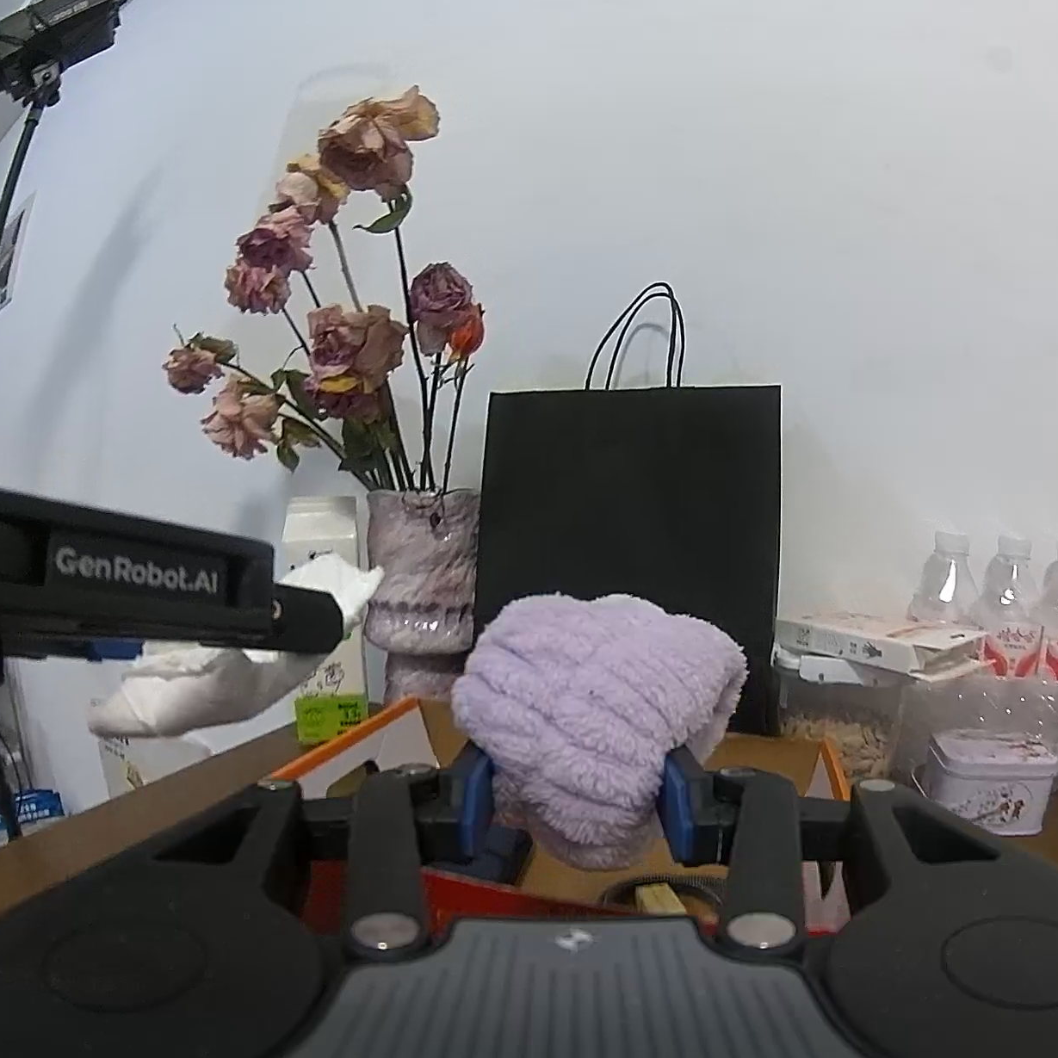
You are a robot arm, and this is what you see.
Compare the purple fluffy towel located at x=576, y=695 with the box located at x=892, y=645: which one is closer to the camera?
The purple fluffy towel
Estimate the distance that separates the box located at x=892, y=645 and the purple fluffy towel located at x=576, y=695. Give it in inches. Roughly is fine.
~14 inches
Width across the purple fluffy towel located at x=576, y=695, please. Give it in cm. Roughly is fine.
~5 centimeters
